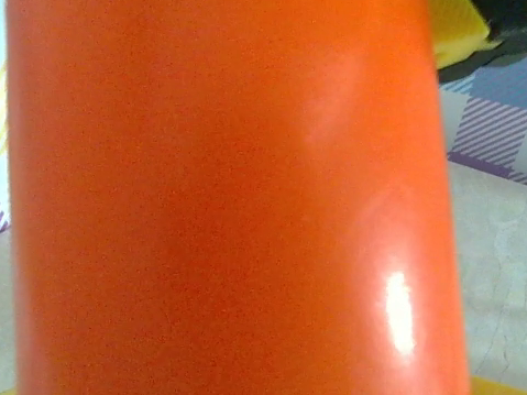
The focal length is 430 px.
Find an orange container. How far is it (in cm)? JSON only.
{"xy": [239, 306], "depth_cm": 4.9}
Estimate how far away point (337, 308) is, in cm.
4.9
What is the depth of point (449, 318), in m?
0.055
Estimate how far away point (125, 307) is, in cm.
5.0
